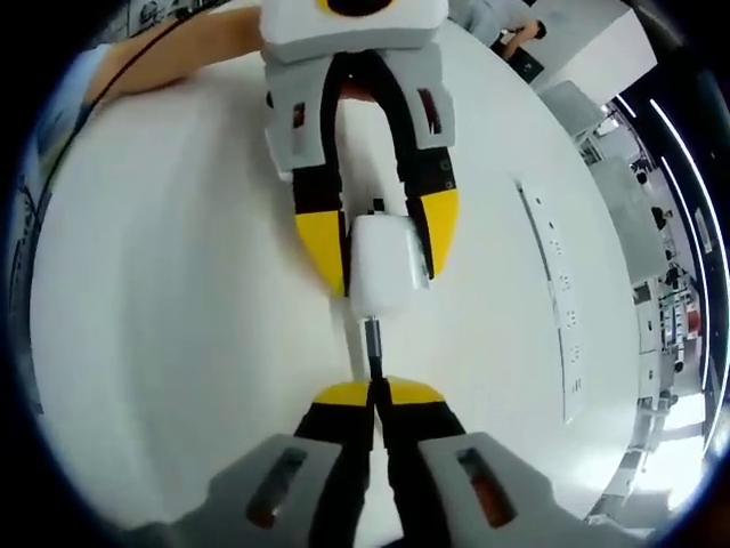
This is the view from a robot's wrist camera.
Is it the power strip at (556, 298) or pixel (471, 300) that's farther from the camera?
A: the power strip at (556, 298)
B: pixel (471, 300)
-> A
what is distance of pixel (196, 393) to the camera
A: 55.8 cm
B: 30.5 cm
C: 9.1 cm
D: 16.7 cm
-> C
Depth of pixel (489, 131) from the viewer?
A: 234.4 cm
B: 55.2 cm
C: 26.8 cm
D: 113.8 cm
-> C
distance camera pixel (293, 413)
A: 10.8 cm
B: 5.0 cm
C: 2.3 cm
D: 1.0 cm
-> A
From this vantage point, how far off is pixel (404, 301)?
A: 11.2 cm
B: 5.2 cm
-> A
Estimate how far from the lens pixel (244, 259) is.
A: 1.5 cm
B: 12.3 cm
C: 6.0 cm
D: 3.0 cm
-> B
